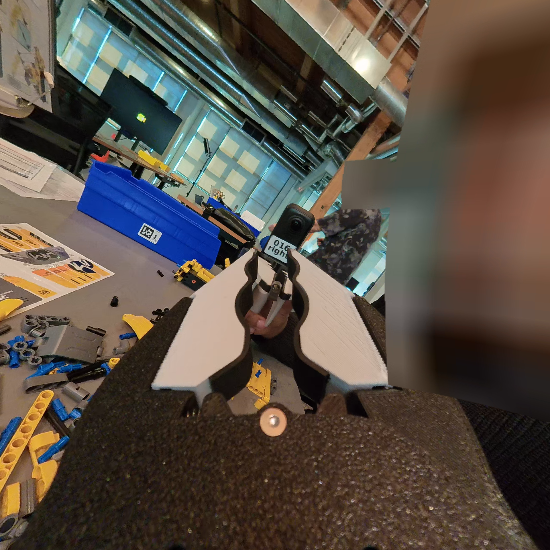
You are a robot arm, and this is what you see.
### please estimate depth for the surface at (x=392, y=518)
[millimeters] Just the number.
39

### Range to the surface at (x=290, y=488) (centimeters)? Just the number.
4.3

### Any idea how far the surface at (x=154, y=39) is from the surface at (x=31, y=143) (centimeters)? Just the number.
561.1

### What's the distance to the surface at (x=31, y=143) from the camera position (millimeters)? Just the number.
1490

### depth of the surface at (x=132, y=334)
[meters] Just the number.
0.254

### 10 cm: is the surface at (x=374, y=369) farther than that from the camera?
no

